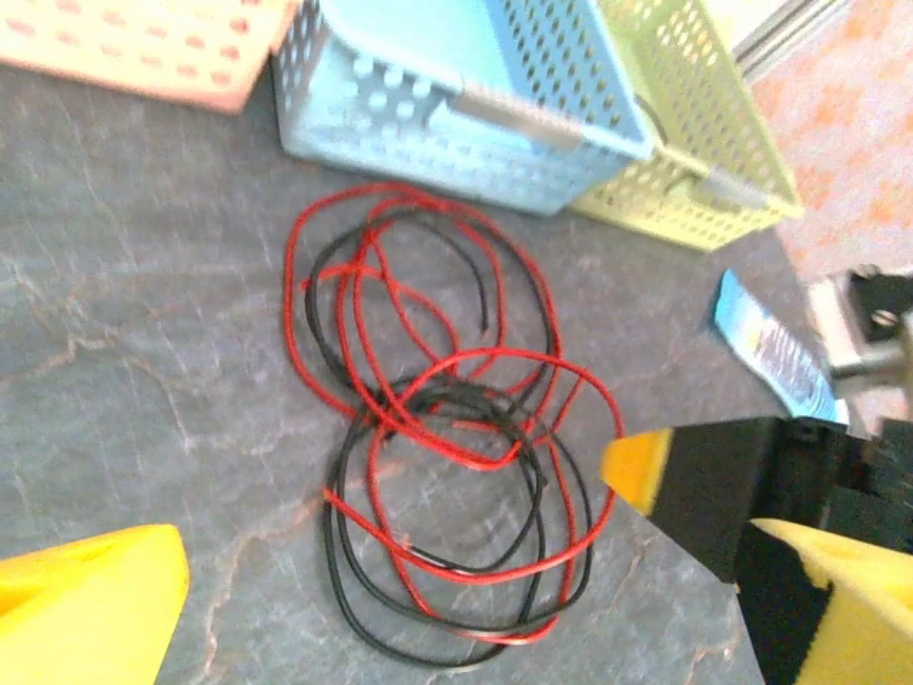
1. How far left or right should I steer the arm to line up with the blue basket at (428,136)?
Estimate: 1.5 cm left.
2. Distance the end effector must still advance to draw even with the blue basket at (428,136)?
Estimated 23.4 cm.
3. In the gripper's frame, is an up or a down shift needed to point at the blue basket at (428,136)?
The gripper should go up.
